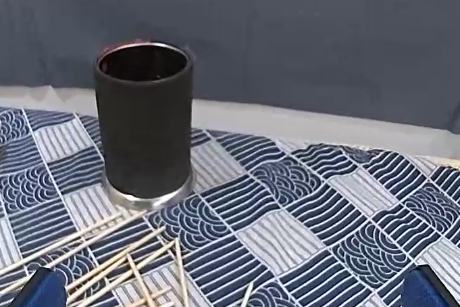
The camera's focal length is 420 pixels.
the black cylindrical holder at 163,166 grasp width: 99 millimeters
